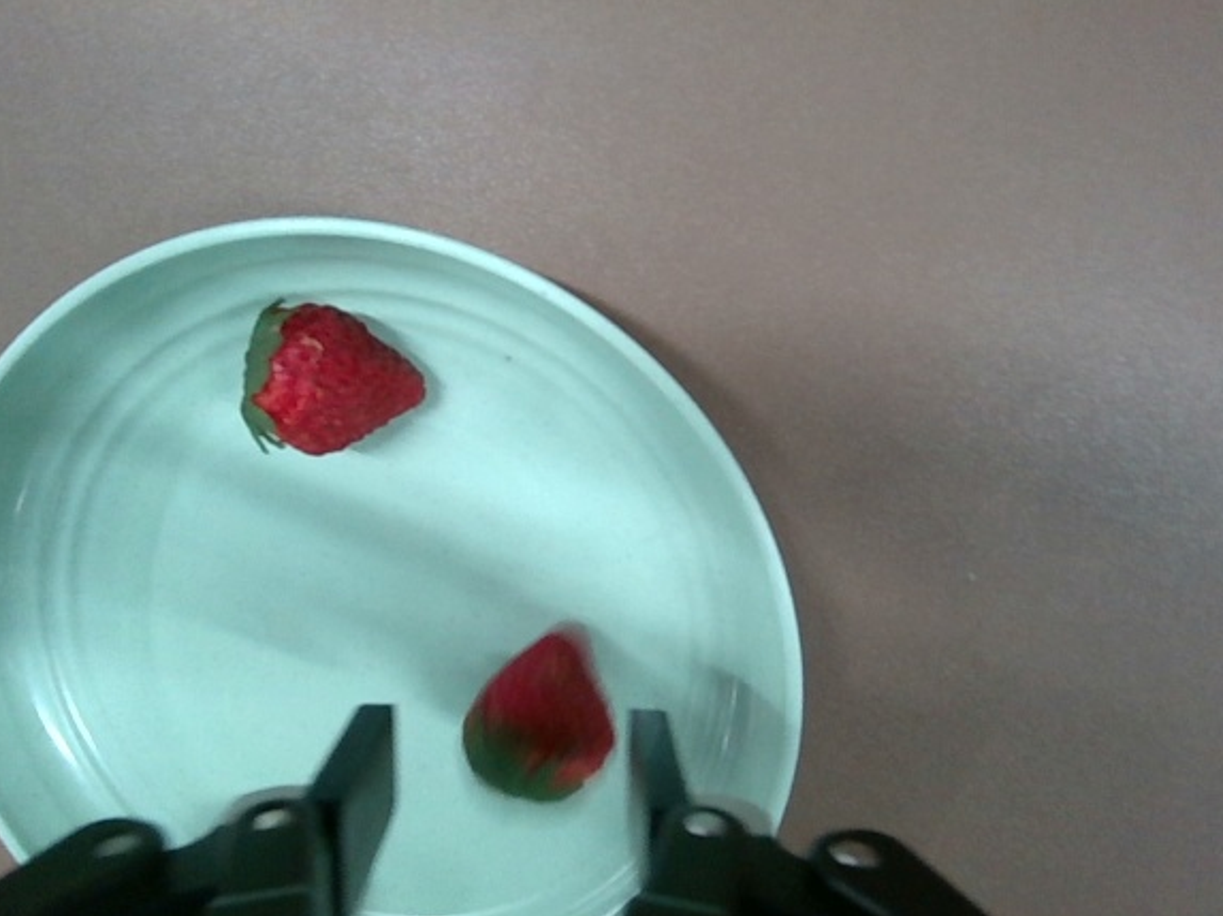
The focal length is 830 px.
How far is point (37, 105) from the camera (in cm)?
18.4
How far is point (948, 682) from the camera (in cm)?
18.9
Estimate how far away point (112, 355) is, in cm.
17.9
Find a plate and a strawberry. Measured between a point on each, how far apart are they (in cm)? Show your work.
Plate: pixel (107, 592), depth ≈ 20.3 cm
Strawberry: pixel (541, 720), depth ≈ 17.8 cm
Offset across the image ≈ 11.0 cm
Depth offset = 20.3 − 17.8 = 2.5 cm
Total distance = √(offset across the image² + depth offset²) = √(11.0² + 2.5²) = 11.3 cm
